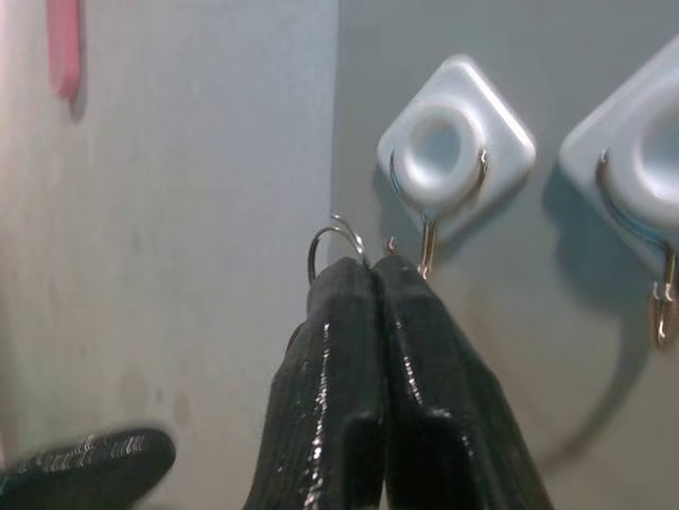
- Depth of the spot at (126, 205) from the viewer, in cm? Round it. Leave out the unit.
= 34
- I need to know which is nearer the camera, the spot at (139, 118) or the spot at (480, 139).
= spot at (480, 139)
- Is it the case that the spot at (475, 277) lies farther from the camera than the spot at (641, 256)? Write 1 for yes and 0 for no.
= 1
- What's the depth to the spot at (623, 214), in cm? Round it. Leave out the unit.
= 9
